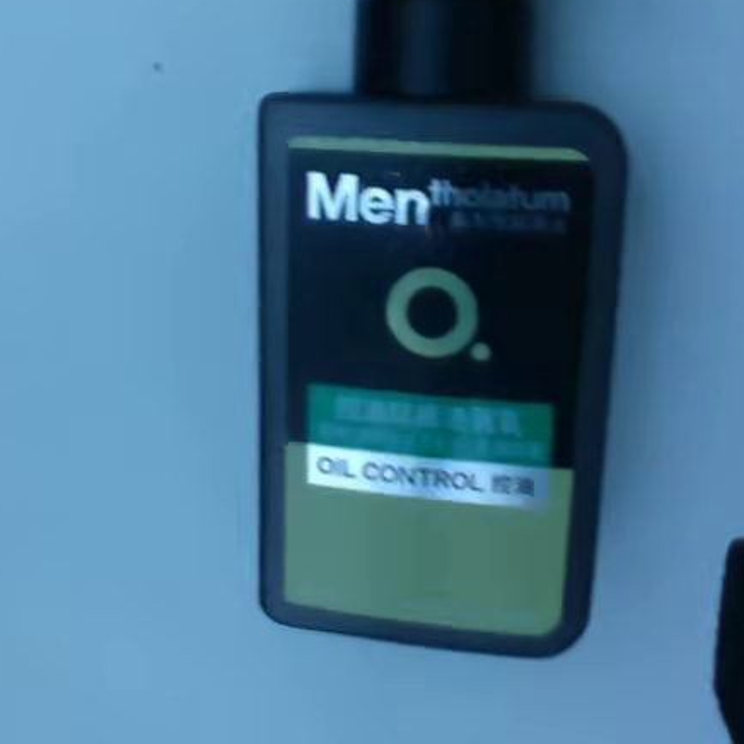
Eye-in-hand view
How far is it from the fingertips to the bottle?
Looks like 6.6 cm.
